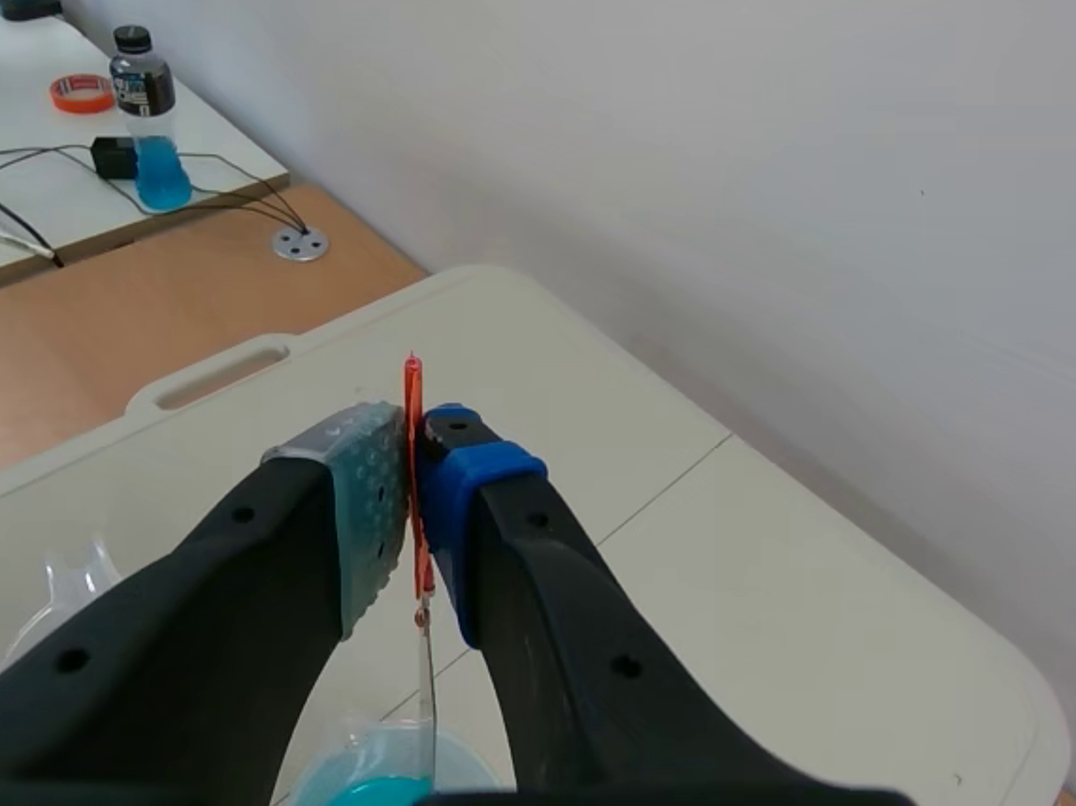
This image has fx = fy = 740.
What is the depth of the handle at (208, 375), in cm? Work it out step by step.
True size ≈ 13.4 cm
Edge pixels: (126, 413), (294, 337)
Size in the image = √((294 - 126)² + (413 - 337)²) = 184 px
Depth = focal length × true size / size in the image = 740 × 13.4 / 184 = 53.9 cm
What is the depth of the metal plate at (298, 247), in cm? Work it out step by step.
True size ≈ 7.2 cm
Edge pixels: (274, 243), (328, 243)
Size in the image = 328 - 274 = 54 px
Depth = focal length × true size / size in the image = 740 × 7.2 / 54 = 98.7 cm
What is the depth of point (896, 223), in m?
0.534
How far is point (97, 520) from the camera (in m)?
0.447
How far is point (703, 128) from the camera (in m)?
0.609
